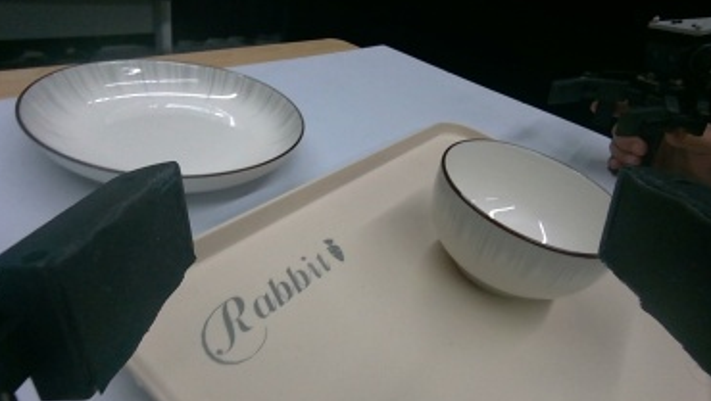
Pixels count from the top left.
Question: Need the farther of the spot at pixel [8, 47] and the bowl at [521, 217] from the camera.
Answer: the spot at pixel [8, 47]

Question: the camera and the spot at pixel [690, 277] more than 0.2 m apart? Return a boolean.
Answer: false

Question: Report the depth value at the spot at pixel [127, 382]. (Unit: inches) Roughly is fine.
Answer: roughly 7 in

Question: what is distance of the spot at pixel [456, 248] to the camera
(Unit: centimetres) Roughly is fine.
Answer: roughly 23 cm

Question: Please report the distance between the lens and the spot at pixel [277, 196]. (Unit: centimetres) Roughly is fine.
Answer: roughly 29 cm

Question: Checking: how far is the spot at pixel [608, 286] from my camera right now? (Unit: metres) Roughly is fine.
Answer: roughly 0.29 m

